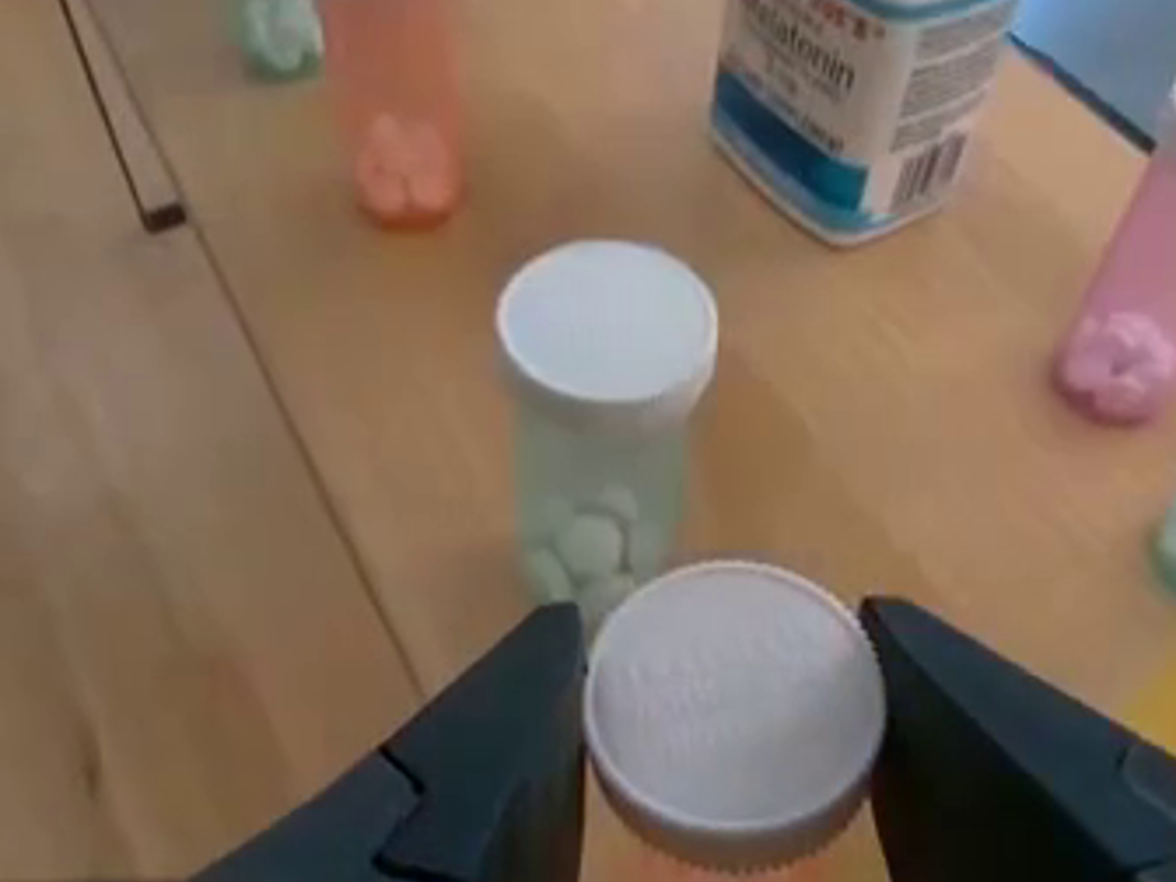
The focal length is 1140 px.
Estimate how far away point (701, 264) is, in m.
0.230
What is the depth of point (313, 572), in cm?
35.0
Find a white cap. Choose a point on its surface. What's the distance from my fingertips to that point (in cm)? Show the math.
Where the fingertips would meet: pixel (736, 645), depth ≈ 10.9 cm
White cap: pixel (733, 698), depth ≈ 9.6 cm
Forward = object depth − fingertip depth = 9.6 − 10.9 = -1.3 cm
Right of the fingertips ≈ -0.1 cm
Down from the fingertips ≈ 0.2 cm
Distance = √(forward² + right² + down²) = √((-1.3)² + (-0.1)² + 0.2²) = 1.3 cm
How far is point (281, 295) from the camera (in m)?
0.218
